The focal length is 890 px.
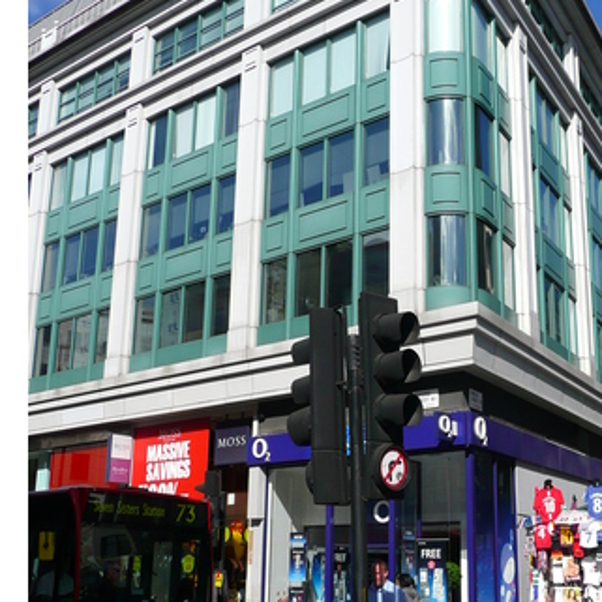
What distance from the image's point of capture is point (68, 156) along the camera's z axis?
115 feet

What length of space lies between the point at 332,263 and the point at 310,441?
1778 centimetres

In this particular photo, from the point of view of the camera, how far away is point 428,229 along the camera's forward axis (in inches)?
883

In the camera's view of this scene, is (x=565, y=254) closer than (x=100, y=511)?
No

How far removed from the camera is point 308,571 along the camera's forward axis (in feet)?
78.0

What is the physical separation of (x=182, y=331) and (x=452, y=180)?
10.1 meters

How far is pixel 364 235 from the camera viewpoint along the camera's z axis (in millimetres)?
23743

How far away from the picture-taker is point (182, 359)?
2773 centimetres

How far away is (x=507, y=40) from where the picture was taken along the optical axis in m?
26.9

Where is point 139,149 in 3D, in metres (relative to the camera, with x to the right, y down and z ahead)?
(-5.47, -5.18, 31.57)

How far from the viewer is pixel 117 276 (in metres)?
30.6

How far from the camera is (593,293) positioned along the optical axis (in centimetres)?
3120

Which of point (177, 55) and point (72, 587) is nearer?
point (72, 587)

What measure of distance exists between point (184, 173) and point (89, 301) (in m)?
5.89

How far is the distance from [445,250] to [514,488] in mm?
6907

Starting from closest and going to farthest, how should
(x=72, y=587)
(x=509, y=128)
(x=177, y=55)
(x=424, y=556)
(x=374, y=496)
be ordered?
(x=374, y=496) < (x=72, y=587) < (x=424, y=556) < (x=509, y=128) < (x=177, y=55)

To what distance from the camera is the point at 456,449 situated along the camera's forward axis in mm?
21385

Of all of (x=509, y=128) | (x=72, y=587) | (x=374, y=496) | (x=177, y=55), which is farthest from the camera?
(x=177, y=55)

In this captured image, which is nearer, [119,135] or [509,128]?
[509,128]

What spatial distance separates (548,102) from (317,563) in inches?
678

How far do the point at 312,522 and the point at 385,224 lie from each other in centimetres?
843

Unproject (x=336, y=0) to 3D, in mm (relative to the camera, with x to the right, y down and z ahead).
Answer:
(1065, -8709, 26307)

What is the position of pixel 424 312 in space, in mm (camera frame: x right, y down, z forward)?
(3017, 273, 21526)
